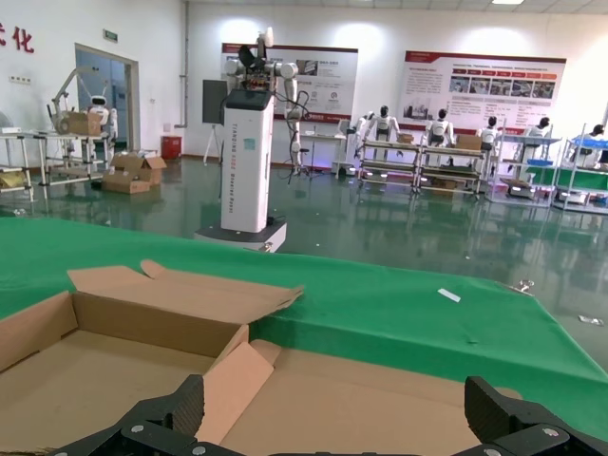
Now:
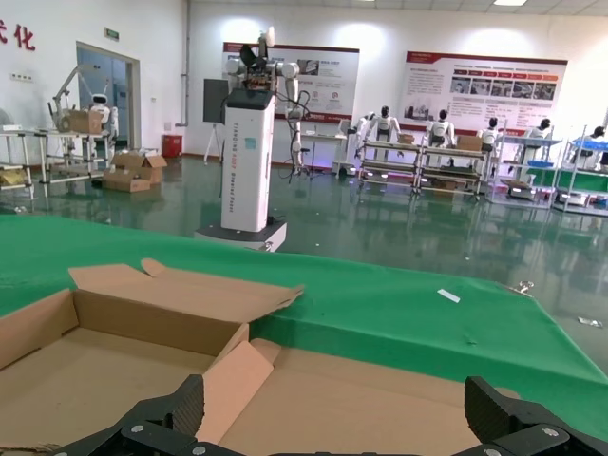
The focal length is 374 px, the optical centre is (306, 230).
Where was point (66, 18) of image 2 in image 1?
[64, 20]
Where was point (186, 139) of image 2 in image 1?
[185, 140]
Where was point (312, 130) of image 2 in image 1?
[311, 130]
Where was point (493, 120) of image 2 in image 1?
[492, 119]
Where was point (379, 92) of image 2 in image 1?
[378, 92]
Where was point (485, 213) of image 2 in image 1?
[485, 212]
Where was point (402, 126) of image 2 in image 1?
[401, 126]
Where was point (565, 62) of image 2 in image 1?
[564, 60]
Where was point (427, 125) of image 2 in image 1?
[427, 125]
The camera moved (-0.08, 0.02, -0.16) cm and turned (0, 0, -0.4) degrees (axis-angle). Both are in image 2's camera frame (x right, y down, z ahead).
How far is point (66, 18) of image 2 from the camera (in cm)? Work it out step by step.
Same point in image 1: (64, 20)
Lens distortion: small
Corrected for the turn = (64, 20) rotated by (0, 0, 0.4) degrees = (65, 18)
Shift in x = 65 - 66 = -1 px, too small to triangulate
Estimated depth ≈ 484.1 cm
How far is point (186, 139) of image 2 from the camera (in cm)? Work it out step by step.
Same point in image 1: (185, 140)
Lens distortion: small
Corrected for the turn = (185, 140) rotated by (0, 0, 0.4) degrees = (186, 139)
Shift in x = 186 - 186 = 0 px, too small to triangulate
Estimated depth ≈ 707.6 cm
